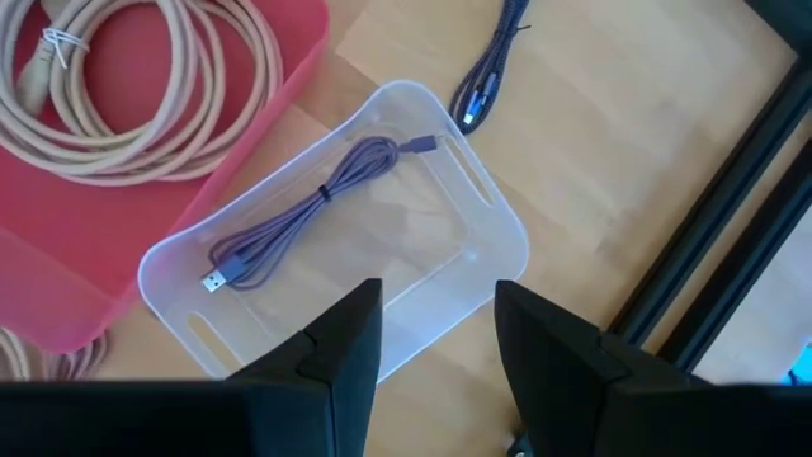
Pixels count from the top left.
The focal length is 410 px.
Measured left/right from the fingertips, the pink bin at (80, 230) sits 23.8 centimeters to the left.
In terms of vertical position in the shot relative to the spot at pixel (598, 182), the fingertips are further down.
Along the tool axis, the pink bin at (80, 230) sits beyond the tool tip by 17.1 centimeters.
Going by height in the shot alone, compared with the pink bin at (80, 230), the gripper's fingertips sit lower.
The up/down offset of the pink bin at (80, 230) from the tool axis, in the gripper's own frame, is 4.8 centimeters down.
